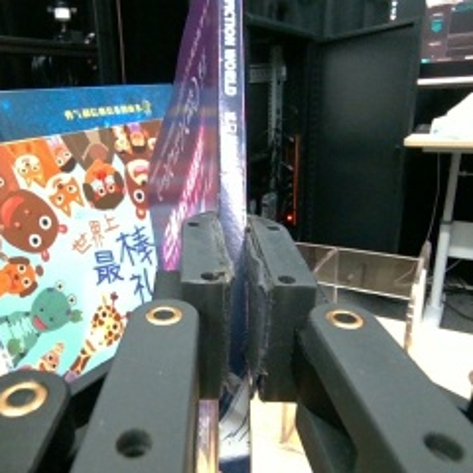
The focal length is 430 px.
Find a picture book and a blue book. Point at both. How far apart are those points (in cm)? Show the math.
Picture book: pixel (54, 267), depth: about 31.1 cm
Blue book: pixel (75, 103), depth: about 36.0 cm
Gap in the image plane: about 13.4 cm
Depth gap = 36.0 - 31.1 = 4.9 cm
Straight-line distance = sqrt(gap in the image plane^2 + depth gap^2) = sqrt(13.4^2 + 4.9^2) = 14.3 cm
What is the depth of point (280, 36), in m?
1.762
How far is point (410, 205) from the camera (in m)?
1.749
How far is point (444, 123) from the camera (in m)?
1.318
